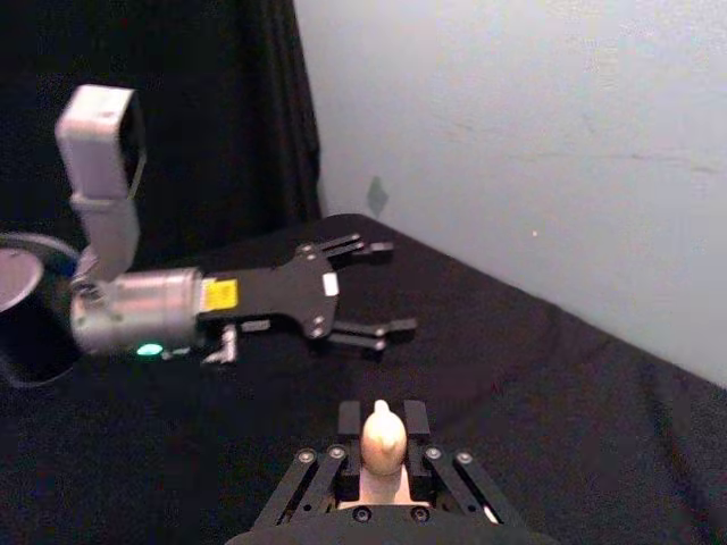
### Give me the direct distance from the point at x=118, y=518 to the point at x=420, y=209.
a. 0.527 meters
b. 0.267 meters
a. 0.527 meters

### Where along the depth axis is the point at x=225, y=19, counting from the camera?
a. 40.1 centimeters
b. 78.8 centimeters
b. 78.8 centimeters

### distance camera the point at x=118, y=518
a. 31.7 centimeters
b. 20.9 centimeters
a. 31.7 centimeters

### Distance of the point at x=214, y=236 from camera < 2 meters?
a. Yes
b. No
a. Yes

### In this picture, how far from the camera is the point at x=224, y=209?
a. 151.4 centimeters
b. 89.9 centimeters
b. 89.9 centimeters

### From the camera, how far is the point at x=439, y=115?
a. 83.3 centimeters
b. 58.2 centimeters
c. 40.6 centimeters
b. 58.2 centimeters

